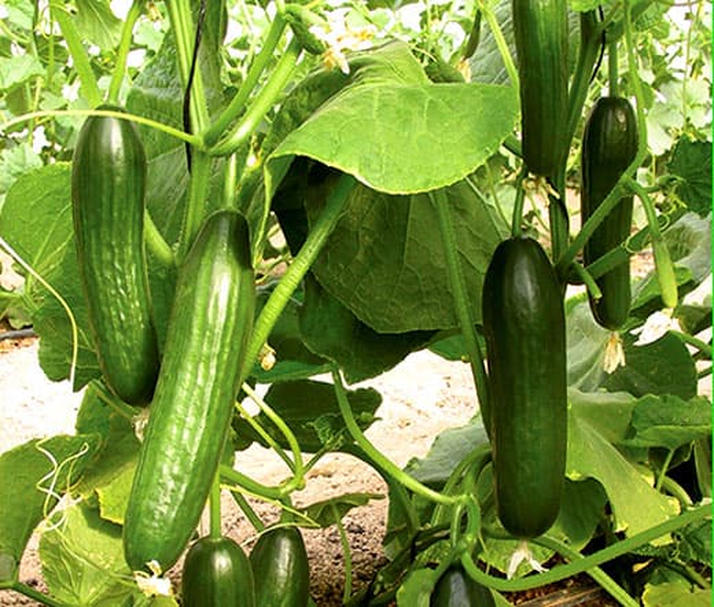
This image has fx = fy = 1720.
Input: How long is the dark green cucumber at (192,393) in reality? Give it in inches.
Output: 6.5 in
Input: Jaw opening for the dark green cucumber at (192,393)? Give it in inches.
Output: 1.4 in
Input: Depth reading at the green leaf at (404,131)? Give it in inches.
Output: 31.9 in
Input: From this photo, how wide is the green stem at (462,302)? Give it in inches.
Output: 0.3 in
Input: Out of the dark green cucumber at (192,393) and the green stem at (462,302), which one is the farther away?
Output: The green stem
